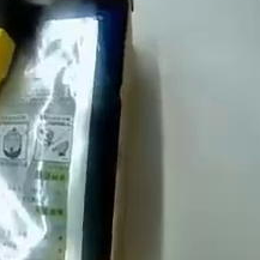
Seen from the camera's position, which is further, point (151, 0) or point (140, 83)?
point (151, 0)

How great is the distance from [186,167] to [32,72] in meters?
0.141

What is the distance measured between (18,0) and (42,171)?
3.37 inches

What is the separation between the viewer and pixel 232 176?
200 mm

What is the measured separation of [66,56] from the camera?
0.422 ft

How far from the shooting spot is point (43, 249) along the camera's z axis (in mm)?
101

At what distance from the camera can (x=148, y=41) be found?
0.309 meters

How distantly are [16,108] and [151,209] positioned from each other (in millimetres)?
122

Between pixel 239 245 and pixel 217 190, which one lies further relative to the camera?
pixel 217 190

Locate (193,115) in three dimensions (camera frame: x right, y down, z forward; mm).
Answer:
(61, -14, 238)

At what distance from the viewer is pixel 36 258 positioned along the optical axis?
3.92 inches

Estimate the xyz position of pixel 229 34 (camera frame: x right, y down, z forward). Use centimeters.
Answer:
(14.3, -13.9, 32.5)

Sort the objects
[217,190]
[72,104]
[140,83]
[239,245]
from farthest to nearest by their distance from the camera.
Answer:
[140,83] > [217,190] > [239,245] > [72,104]

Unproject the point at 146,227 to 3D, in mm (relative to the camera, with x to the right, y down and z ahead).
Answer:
(13, 71, 177)

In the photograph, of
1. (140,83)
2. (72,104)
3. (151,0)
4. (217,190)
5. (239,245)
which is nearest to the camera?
(72,104)

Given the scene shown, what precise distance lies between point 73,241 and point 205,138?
15.7cm

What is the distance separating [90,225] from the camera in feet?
0.353

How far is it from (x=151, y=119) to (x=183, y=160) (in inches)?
1.97

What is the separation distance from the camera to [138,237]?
17.2 centimetres

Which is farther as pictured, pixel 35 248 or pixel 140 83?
pixel 140 83

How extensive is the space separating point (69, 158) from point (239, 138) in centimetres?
17.0

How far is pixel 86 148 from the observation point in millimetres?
116

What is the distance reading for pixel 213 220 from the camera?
0.585 feet
